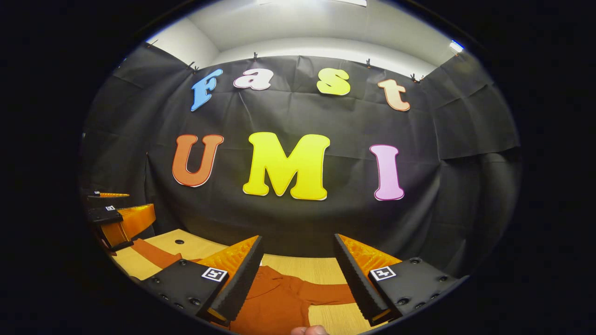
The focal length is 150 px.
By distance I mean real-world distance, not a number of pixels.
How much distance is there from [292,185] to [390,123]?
0.670 meters

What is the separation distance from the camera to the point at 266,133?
660mm

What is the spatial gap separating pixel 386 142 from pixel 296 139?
0.471 metres

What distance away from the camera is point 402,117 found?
2.301ft

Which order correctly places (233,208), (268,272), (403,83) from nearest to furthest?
1. (268,272)
2. (233,208)
3. (403,83)

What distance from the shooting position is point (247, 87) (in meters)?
0.691

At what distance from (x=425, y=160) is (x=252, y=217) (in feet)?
3.246

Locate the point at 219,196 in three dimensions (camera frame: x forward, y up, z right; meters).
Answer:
(0.607, -0.126, -0.359)

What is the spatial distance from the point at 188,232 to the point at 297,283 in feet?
2.373

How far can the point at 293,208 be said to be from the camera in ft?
2.016

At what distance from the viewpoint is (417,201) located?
608 mm

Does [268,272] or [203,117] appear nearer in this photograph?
[268,272]

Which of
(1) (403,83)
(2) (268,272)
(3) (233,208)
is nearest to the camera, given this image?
(2) (268,272)

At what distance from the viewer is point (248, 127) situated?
2.153ft

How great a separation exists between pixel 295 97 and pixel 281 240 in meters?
0.824

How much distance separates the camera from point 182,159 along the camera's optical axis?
618 millimetres

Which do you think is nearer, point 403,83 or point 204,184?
point 204,184

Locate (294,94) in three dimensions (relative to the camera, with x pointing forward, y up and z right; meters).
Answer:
(0.728, 0.482, -0.019)

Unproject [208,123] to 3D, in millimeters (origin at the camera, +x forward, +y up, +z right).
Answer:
(646, 287, -473)

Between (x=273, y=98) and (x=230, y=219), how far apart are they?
714 millimetres

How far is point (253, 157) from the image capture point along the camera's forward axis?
0.639 metres

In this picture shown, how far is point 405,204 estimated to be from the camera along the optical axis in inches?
24.02
